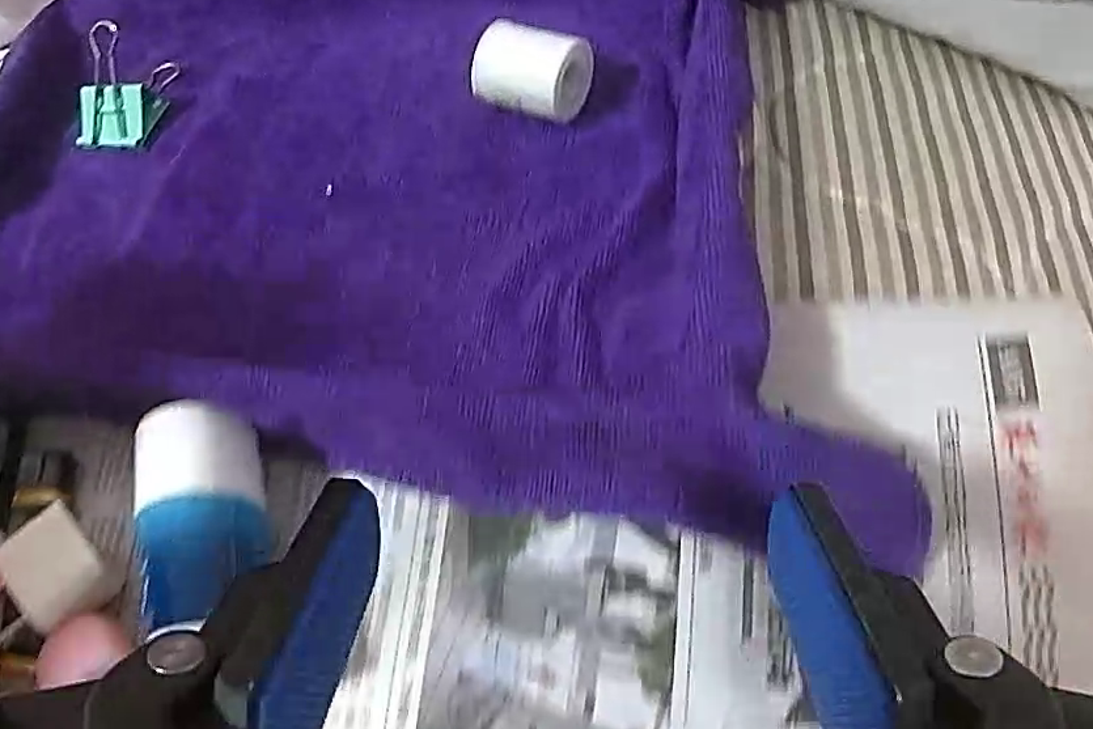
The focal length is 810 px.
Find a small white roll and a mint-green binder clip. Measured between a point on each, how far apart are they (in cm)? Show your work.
Small white roll: pixel (532, 71), depth ≈ 25.1 cm
Mint-green binder clip: pixel (117, 117), depth ≈ 29.5 cm
Gap in the image plane ≈ 17.9 cm
Depth gap = 29.5 - 25.1 = 4.4 cm
Distance = √(gap in the image plane² + depth gap²) = √(17.9² + 4.4²) = 18.4 cm
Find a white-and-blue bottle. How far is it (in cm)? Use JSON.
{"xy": [198, 503], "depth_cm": 17.7}
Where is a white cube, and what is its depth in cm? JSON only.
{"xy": [54, 562], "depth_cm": 17.7}
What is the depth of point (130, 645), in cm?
18.0
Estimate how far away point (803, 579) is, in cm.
9.9
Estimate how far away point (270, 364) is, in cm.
23.0
